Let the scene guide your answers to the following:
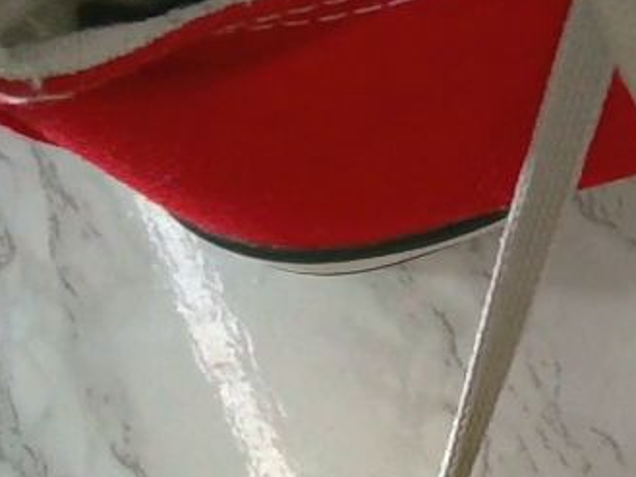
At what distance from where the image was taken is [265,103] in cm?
8.5

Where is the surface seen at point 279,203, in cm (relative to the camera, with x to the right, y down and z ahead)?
(-0.4, -0.4, 9.2)

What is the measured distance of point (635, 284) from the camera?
11.9 cm

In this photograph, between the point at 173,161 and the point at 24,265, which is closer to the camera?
the point at 173,161

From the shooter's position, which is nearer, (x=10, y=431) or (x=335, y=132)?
(x=335, y=132)

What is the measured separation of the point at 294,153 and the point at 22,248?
8.6 cm

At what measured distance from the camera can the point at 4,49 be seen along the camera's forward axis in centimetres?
7.5

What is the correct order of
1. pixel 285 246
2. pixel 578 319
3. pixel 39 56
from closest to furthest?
pixel 39 56 < pixel 285 246 < pixel 578 319

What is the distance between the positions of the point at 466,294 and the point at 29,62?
7.8 cm

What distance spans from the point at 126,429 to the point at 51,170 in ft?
0.168

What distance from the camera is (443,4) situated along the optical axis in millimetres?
82

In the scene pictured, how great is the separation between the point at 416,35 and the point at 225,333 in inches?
2.92

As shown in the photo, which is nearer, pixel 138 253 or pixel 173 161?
pixel 173 161

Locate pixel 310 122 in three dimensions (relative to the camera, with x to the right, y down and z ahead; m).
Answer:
(-0.001, -0.013, 0.086)

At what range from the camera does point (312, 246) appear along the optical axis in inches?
3.91

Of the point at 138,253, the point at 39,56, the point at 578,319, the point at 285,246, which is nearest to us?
the point at 39,56

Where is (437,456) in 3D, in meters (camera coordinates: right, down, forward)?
(0.020, 0.037, 0.126)

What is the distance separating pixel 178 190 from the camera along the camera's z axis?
3.60 inches

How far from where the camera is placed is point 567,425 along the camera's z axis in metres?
0.120

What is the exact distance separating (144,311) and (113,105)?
7.0cm

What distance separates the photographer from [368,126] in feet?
0.285

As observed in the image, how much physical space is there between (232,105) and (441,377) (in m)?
0.065

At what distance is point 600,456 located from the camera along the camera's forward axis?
0.118 meters
